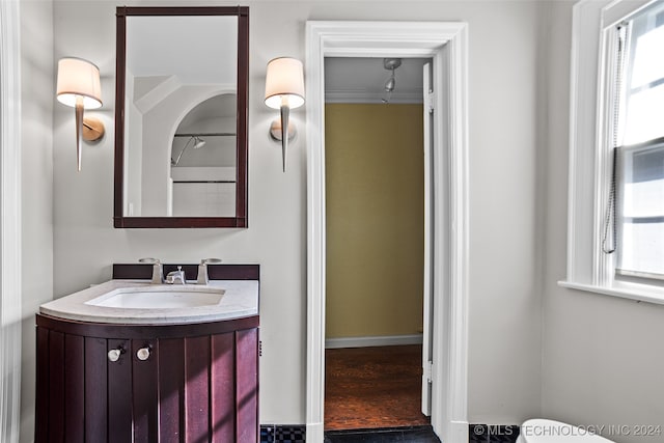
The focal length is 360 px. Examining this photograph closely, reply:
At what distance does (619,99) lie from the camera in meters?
1.48

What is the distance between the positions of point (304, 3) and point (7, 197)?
157cm

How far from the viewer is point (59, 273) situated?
1.72 metres

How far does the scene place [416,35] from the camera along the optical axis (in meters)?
1.76

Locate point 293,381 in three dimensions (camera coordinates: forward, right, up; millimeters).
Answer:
(1754, -191, -786)

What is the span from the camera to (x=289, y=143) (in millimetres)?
1757

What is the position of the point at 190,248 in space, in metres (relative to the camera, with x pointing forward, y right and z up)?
(1.74, -0.69, -0.13)

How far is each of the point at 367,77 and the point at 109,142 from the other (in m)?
2.01

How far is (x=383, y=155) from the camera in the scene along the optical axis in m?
3.34

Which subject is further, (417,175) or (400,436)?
(417,175)

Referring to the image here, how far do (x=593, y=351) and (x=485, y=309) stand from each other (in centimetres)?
46

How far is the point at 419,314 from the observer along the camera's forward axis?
3.38 metres

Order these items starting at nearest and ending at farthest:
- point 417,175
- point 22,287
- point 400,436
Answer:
1. point 22,287
2. point 400,436
3. point 417,175

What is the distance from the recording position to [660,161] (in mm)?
1334

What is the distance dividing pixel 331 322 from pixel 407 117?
6.72 feet

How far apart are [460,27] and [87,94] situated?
1.78 metres

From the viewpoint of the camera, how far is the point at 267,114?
5.75ft

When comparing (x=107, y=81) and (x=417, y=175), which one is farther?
(x=417, y=175)

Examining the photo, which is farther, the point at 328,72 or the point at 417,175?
the point at 417,175

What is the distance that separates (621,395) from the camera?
1.38 metres

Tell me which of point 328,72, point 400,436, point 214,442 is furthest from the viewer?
point 328,72

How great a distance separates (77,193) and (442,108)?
1865 millimetres

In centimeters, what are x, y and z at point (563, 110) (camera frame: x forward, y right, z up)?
(169, 110, 53)
